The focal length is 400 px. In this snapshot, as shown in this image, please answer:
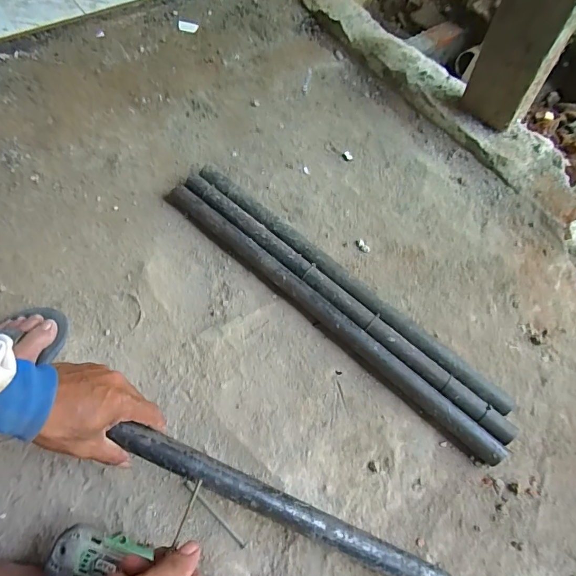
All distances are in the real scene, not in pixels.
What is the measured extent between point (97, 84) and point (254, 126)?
1.014ft

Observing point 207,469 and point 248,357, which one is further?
point 248,357

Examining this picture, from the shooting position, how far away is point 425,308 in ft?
2.04

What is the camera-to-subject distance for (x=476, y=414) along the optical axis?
52.6 cm

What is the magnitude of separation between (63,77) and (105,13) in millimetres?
160

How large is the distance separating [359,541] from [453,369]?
252 millimetres

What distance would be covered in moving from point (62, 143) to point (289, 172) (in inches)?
15.83

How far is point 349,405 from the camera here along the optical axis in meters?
0.54

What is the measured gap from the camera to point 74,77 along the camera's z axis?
0.75 metres

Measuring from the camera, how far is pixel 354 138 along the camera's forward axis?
29.30 inches

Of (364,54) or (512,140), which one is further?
(364,54)

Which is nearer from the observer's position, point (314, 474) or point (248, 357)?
point (314, 474)

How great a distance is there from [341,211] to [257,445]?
0.41 meters

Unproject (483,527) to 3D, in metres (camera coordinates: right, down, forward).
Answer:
(0.229, 0.282, 0.483)

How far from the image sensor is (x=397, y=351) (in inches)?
21.84

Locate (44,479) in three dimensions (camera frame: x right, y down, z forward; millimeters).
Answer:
(-290, 227, 457)

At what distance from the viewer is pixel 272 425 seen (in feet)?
1.68

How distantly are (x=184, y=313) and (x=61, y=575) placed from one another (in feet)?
1.04

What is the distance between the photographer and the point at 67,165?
675 millimetres

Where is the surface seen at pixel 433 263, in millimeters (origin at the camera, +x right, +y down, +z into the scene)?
(236, -40, 668)

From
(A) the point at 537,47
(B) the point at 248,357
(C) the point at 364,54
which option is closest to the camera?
(B) the point at 248,357

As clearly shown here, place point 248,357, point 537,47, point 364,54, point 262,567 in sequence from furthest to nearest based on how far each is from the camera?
point 364,54 > point 537,47 > point 248,357 > point 262,567

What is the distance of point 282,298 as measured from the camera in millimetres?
603
